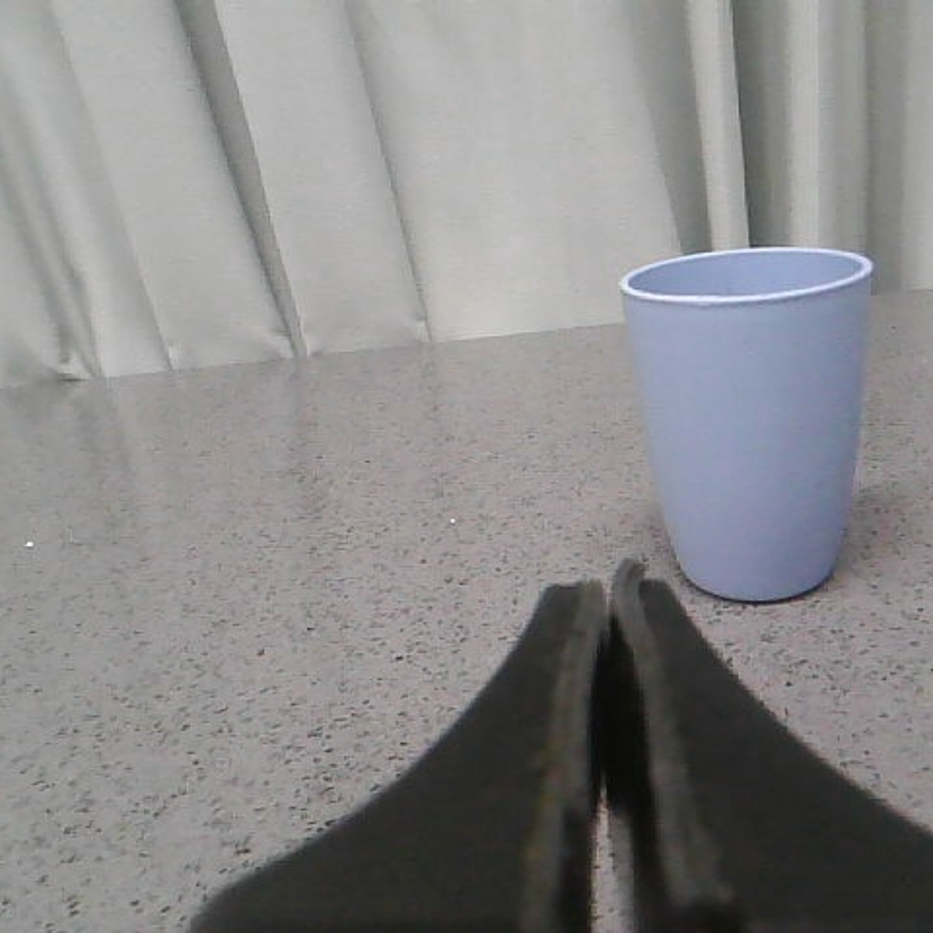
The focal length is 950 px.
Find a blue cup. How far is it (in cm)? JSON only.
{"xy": [749, 416], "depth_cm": 27.8}
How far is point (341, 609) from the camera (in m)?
0.334
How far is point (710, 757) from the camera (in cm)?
7.7
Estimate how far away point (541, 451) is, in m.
0.463
